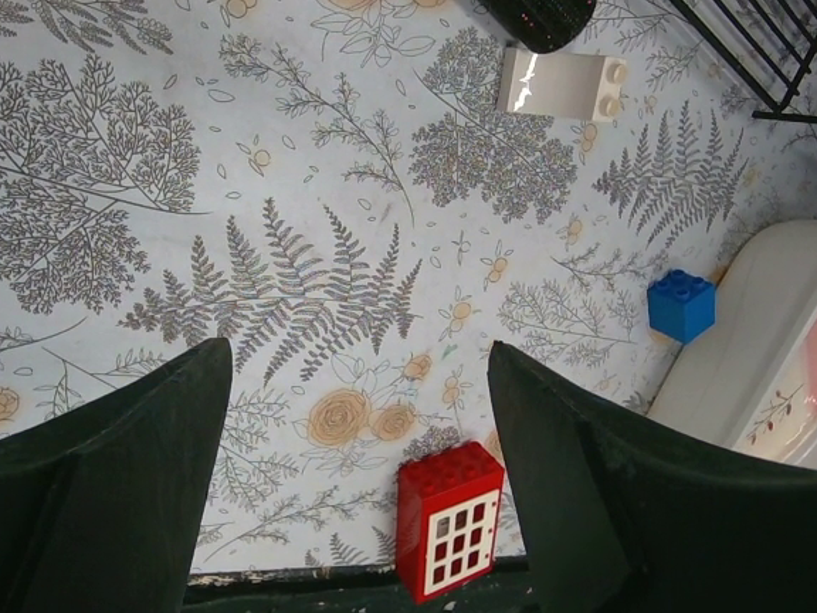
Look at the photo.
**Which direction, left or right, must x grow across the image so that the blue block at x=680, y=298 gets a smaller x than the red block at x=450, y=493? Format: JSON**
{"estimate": "left"}

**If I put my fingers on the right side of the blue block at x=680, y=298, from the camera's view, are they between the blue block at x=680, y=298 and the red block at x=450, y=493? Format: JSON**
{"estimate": "no"}

